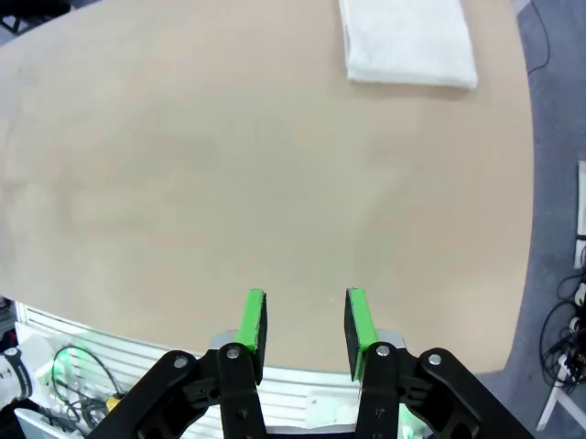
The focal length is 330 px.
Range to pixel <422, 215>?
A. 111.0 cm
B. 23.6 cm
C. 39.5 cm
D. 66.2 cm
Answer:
C
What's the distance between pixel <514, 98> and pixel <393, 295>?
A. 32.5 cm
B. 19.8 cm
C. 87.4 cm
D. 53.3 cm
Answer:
A
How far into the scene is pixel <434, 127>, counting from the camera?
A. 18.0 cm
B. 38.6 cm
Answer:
B
